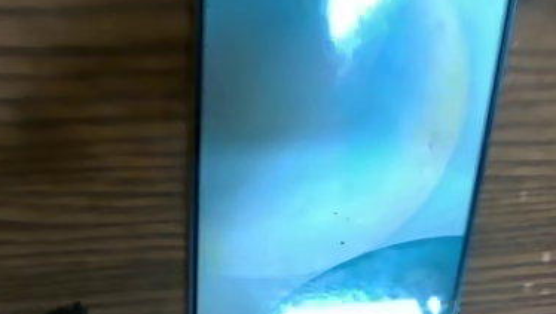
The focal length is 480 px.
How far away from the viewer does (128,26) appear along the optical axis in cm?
12.1

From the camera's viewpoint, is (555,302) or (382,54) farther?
(555,302)

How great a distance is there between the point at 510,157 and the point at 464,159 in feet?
0.058

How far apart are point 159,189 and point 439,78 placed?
7.9cm

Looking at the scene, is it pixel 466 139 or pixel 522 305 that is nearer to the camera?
pixel 466 139

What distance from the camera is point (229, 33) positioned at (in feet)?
0.381

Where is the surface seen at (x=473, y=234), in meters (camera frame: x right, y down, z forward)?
(0.058, 0.023, 0.139)

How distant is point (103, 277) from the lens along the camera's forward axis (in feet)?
0.458

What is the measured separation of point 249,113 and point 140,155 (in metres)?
0.032

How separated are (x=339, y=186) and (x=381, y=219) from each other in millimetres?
15

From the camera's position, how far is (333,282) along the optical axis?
0.435 feet

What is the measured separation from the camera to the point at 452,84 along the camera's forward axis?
12.0 centimetres

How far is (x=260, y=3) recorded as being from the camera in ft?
0.375

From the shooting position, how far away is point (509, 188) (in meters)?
0.135

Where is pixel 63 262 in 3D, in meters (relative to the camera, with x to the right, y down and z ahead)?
(-0.059, 0.029, 0.138)

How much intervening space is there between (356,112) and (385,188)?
0.87 inches

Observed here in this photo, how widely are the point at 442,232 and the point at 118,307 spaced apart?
0.095 meters

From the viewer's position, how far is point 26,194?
0.433 feet

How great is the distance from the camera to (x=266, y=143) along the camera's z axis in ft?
0.402

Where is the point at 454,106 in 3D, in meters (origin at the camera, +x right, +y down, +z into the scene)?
(0.046, -0.013, 0.122)
